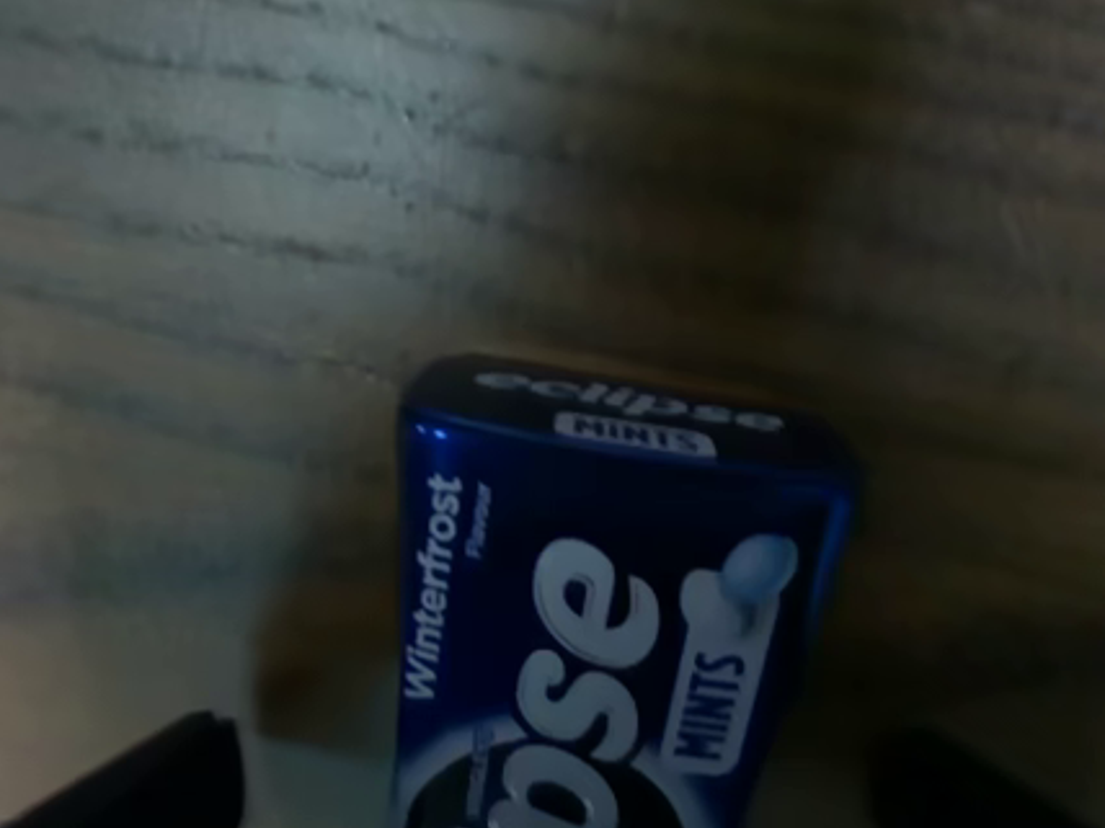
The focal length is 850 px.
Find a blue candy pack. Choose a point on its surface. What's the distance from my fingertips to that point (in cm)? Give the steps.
Where the fingertips would meet: at (568, 722), depth ≈ 9.9 cm
Blue candy pack: at (626, 509), depth ≈ 6.4 cm
Forward = object depth - fingertip depth = 6.4 - 9.9 = -3.5 cm
Right of the fingertips ≈ 0.4 cm
Down from the fingertips ≈ -2.7 cm
Total distance = √(forward² + right² + down²) = √((-3.5)² + 0.4² + (-2.7)²) = 4.4 cm
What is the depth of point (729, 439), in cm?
6.8
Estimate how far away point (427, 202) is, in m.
0.08
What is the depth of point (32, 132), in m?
0.08
